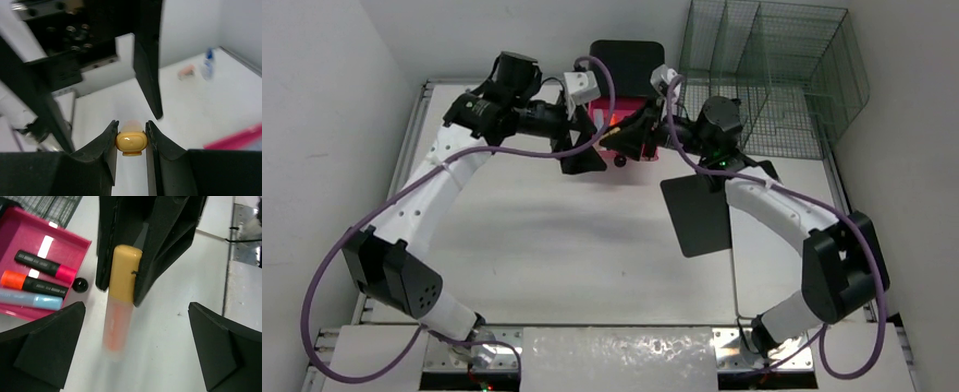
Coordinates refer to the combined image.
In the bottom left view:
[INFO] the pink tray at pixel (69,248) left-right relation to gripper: Left
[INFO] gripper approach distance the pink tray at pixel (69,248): 19.3 cm
